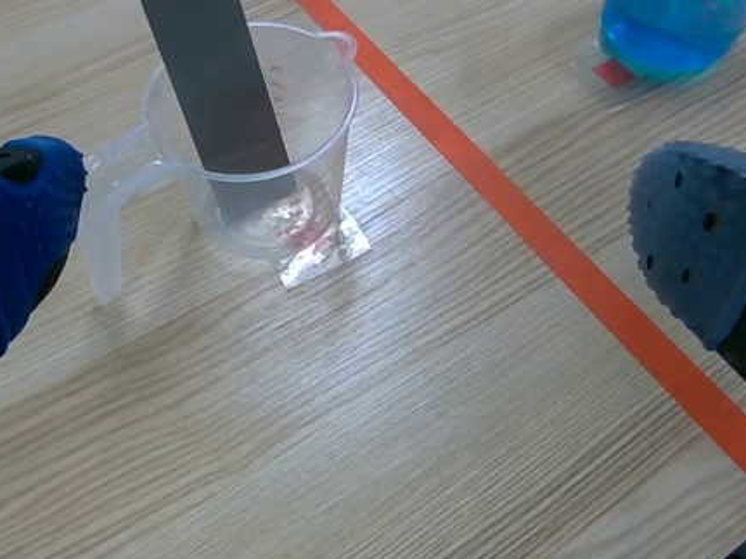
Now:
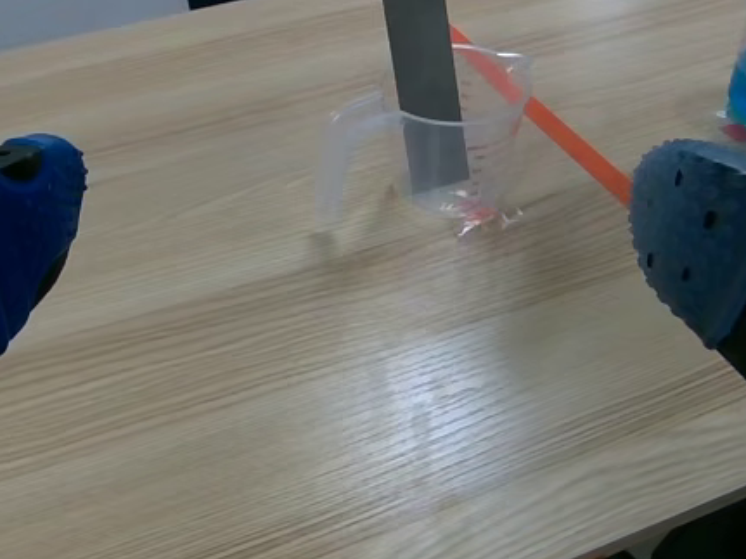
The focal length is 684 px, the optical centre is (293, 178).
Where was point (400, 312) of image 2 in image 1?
[216, 421]
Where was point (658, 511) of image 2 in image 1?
out of view
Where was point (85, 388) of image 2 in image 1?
out of view
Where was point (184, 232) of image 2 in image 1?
out of view
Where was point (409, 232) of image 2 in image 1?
[223, 286]
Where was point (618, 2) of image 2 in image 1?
out of view
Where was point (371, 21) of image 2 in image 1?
out of view
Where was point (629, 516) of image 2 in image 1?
out of view
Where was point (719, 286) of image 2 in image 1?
on the gripper
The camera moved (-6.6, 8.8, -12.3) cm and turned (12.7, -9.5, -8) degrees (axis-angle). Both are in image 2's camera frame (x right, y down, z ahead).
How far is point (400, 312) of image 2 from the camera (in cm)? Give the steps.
Match in image 1: (216, 421)
Lens distortion: small
Without the rotation = (216, 421) rotated by (-12.7, 9.5, 8) degrees = (280, 599)
Parallax in y = 599 - 312 = 287 px
Pixels from centre = 599 - 178 = 421 px
Depth = (focal length · move down - pixels from centre · move ahead) / parallax = (684 · 8.8 - 421 · (-12.3)) / 287 = (6019.2 - (-5178.3)) / 287 = 11197.5 / 287 = 39.0 cm
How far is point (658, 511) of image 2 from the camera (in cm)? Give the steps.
Match in image 1: out of view, so can't triangulate
Estimated depth ≈ 29.2 cm
